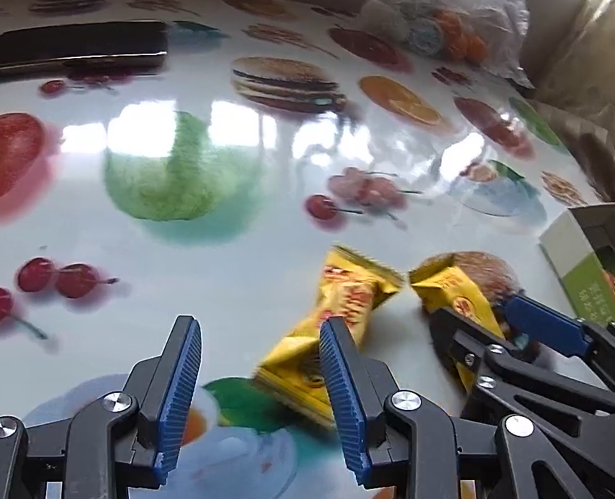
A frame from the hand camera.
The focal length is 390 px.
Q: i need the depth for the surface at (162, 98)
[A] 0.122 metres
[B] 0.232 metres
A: [B]
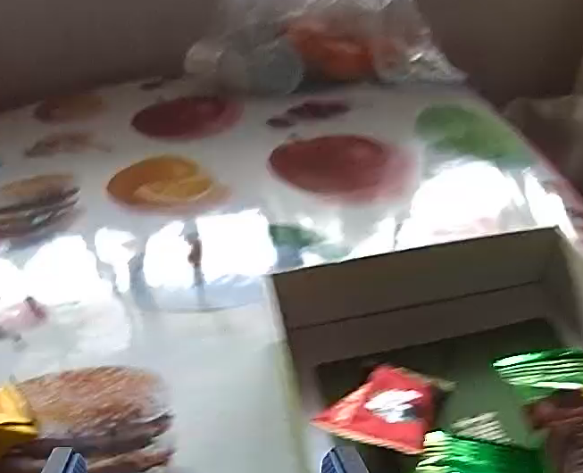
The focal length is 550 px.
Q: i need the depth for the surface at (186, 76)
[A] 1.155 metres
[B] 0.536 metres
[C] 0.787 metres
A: [B]
